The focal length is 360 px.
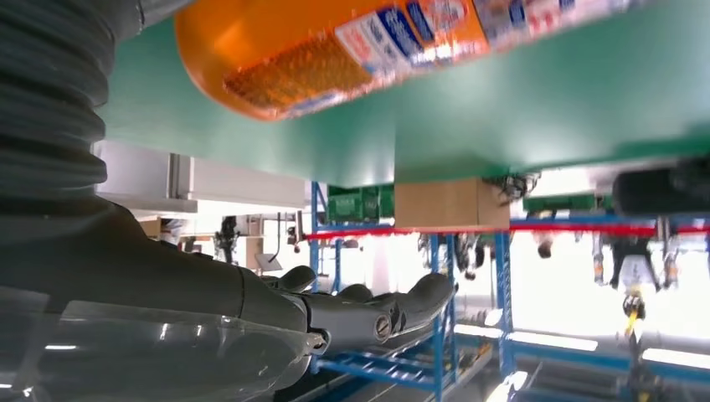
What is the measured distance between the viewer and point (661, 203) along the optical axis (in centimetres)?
74.2

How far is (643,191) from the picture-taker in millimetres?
773

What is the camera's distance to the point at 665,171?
2.422 feet
